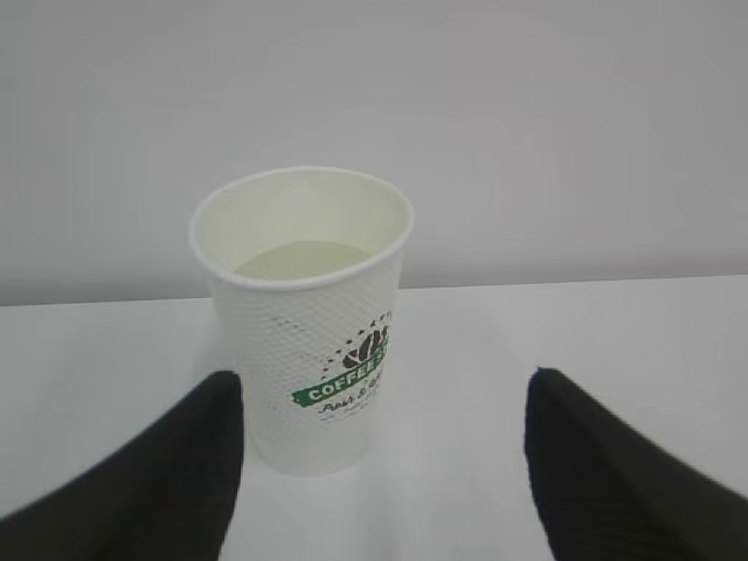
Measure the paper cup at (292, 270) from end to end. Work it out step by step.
Actual size ≈ 12.9 cm
Edges: (258, 450), (312, 167)
Apparent size = √((312 - 258)² + (450 - 167)²) = 288 px
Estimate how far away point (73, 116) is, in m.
0.320
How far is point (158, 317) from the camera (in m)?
0.354
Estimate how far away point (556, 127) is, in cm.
35.1
